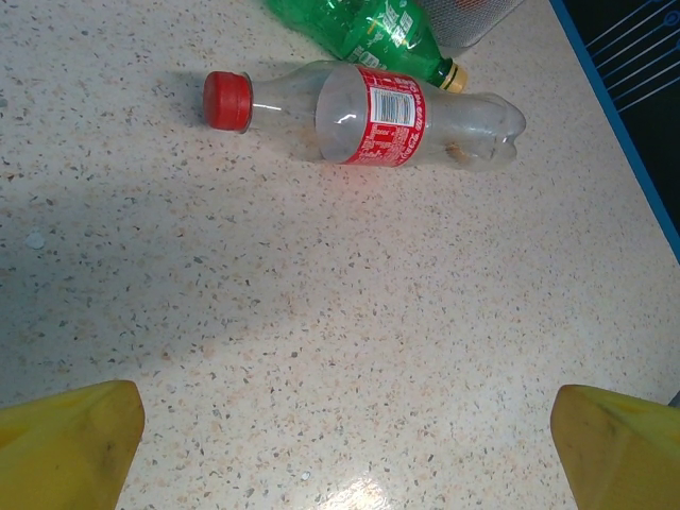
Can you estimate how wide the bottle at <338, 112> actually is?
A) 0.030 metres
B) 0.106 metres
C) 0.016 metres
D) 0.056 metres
D

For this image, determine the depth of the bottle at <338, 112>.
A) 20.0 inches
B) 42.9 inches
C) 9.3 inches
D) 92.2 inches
C

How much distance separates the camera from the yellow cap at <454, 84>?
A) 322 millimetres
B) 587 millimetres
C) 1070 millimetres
A

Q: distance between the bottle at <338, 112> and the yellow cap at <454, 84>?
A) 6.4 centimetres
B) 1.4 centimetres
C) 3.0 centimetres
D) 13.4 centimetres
D

